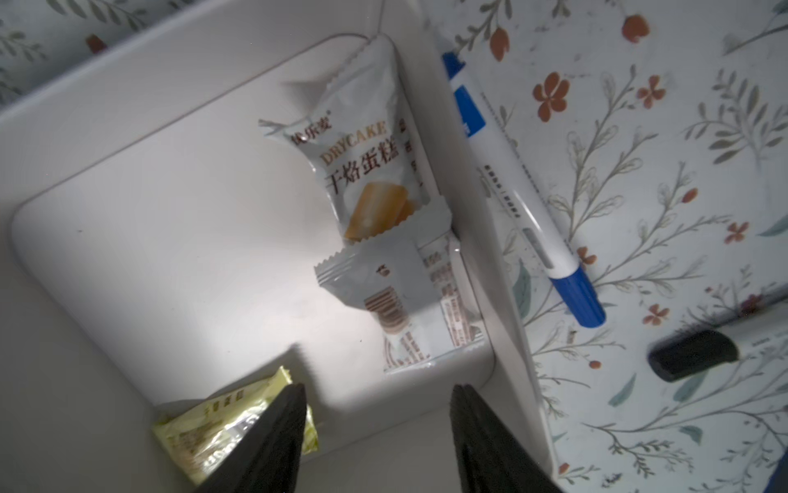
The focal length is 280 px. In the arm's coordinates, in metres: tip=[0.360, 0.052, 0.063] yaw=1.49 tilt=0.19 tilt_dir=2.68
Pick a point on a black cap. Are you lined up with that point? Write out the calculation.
Black cap: pixel (690, 355)
Going straight down, the gripper lands at: (377, 318)
Error right in the picture ≈ 0.179 m
Error up in the picture ≈ -0.027 m
Picture right, in the arm's axes = (cos(yaw), sin(yaw)) = (cos(1.49), sin(1.49)) = (0.081, 0.997)
Picture up, in the arm's axes = (-sin(yaw), cos(yaw)) = (-0.997, 0.081)
Move = error right · picture right + error up · picture up = 0.179 · (0.081, 0.997) + (-0.027) · (-0.997, 0.081) = (0.041, 0.176) m
New position = tip + move = (0.360, 0.052) + (0.041, 0.176) = (0.401, 0.228) m
Distance to move = √(0.041² + 0.176²) = 0.181 m
Lined up (within 0.02 m)? 0.181 ≥ 0.02, so no
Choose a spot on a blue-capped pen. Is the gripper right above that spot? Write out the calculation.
Blue-capped pen: pixel (525, 188)
Going straight down, the gripper lands at: (377, 318)
Error right in the picture ≈ 0.061 m
Error up in the picture ≈ 0.063 m
Picture right, in the arm's axes = (cos(yaw), sin(yaw)) = (cos(1.49), sin(1.49)) = (0.081, 0.997)
Picture up, in the arm's axes = (-sin(yaw), cos(yaw)) = (-0.997, 0.081)
Move = error right · picture right + error up · picture up = 0.061 · (0.081, 0.997) + 0.063 · (-0.997, 0.081) = (-0.058, 0.066) m
New position = tip + move = (0.360, 0.052) + (-0.058, 0.066) = (0.302, 0.118) m
Distance to move = √((-0.058)² + 0.066²) = 0.088 m
Lined up (within 0.02 m)? 0.088 ≥ 0.02, so no
